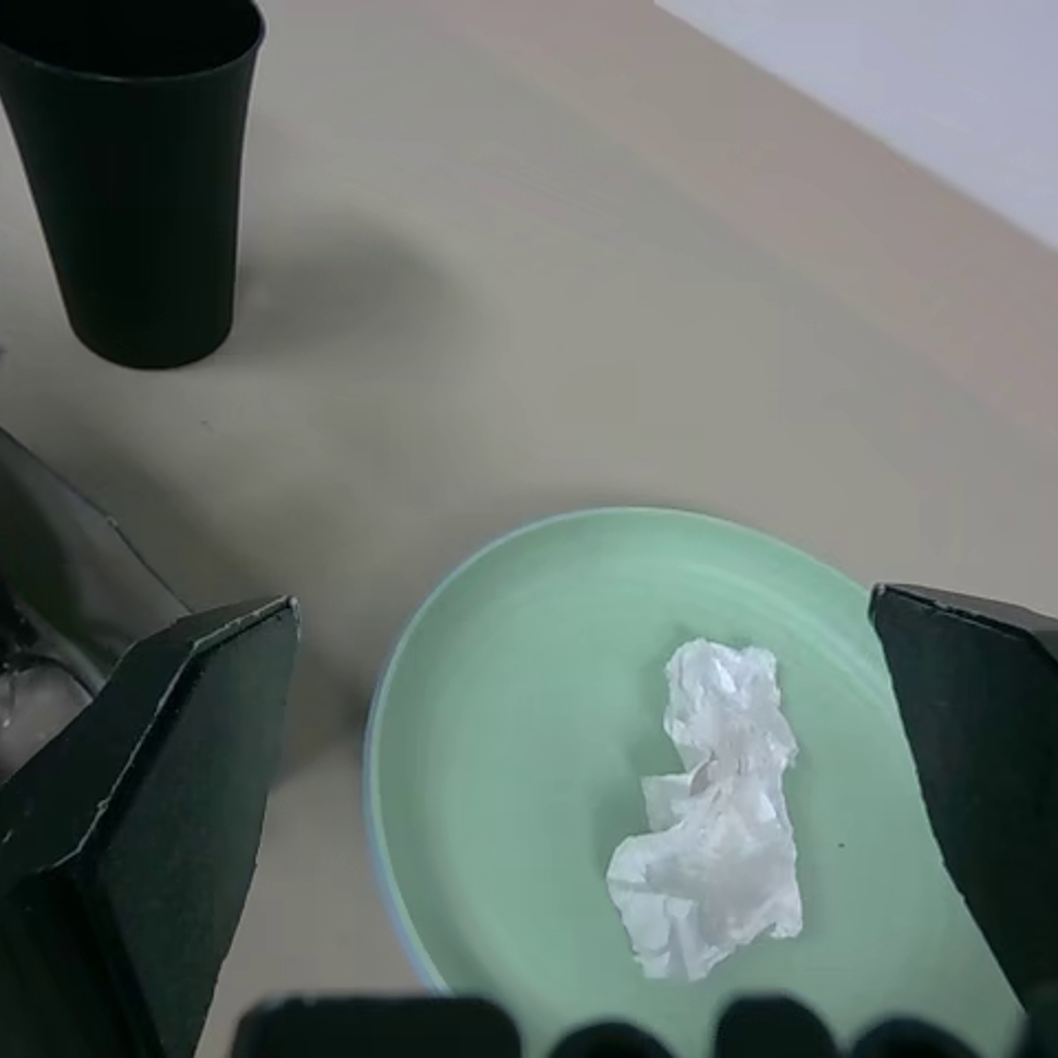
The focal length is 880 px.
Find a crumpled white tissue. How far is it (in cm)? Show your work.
Position in the image: (717, 807)
Opposite edges: (696, 640), (705, 975)
Span in the image = √((705 - 696)² + (975 - 640)²) = 335 px
True span ≈ 9.3 cm
Distance = focal length × true span / span in the image = 880 × 9.3 / 335 = 24.4 cm
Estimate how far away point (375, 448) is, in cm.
31.5
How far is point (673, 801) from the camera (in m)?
0.245
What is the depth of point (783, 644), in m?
0.291
